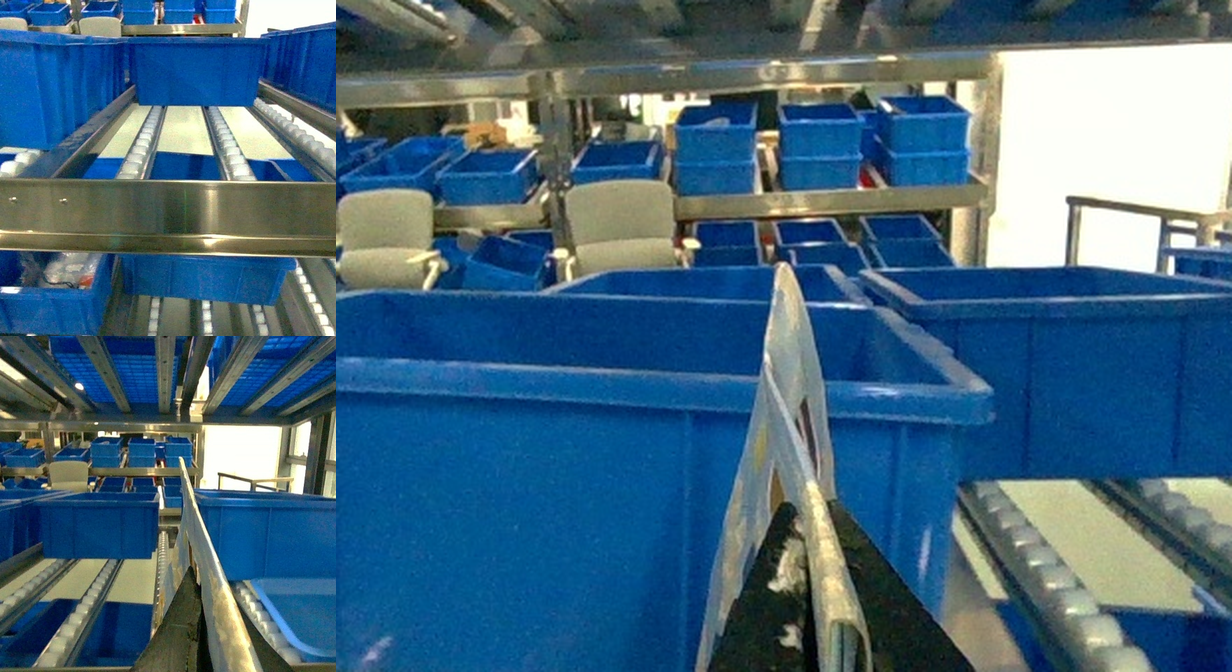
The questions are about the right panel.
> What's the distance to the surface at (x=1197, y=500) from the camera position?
about 74.8 centimeters
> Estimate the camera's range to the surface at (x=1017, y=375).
about 74.1 centimeters
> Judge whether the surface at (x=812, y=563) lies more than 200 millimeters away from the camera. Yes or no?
no
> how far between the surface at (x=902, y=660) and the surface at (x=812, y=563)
about 1.6 centimeters
